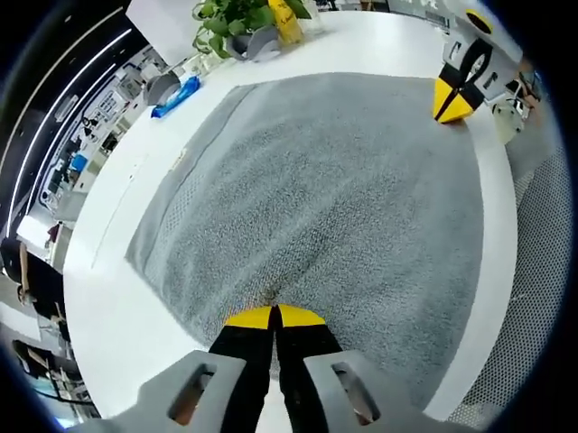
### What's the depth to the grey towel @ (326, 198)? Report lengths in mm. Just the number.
138

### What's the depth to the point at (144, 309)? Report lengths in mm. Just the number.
160

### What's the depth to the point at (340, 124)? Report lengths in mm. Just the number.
166

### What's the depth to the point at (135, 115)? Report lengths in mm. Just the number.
1617

